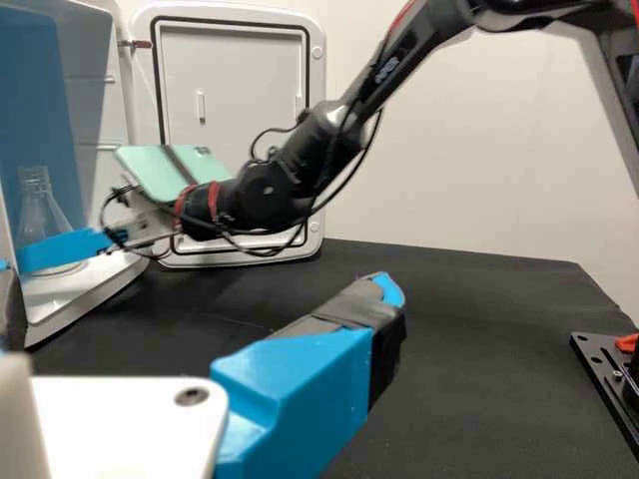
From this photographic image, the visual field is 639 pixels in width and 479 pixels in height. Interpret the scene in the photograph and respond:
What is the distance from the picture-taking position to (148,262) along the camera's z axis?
0.718 meters

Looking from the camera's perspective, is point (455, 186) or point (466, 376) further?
point (455, 186)

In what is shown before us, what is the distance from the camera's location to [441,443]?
0.362 meters

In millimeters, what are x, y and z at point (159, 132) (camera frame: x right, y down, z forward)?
(-223, -154, 635)

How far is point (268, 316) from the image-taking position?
555mm

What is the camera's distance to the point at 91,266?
0.625 meters

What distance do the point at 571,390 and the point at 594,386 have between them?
2.7 centimetres

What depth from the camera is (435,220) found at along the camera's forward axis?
82.3 cm

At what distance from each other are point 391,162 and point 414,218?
0.368 feet

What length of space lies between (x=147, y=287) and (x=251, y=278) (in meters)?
0.145

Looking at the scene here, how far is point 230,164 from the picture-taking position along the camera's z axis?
0.675 metres

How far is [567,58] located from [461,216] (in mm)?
291

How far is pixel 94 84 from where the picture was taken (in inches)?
24.01

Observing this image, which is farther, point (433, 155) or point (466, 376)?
point (433, 155)

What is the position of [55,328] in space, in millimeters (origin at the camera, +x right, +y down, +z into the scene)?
(-289, 97, 501)

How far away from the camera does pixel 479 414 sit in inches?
15.62

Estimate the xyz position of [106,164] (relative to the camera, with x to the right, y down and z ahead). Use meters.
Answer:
(-0.298, -0.109, 0.638)

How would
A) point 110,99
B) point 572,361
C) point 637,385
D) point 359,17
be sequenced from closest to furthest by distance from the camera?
point 637,385 → point 572,361 → point 110,99 → point 359,17

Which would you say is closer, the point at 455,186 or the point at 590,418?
the point at 590,418

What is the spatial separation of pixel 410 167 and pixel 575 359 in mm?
423

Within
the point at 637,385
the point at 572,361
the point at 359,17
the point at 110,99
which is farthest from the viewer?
the point at 359,17

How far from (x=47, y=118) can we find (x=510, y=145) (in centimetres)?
70.0

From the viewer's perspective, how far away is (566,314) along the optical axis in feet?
1.941
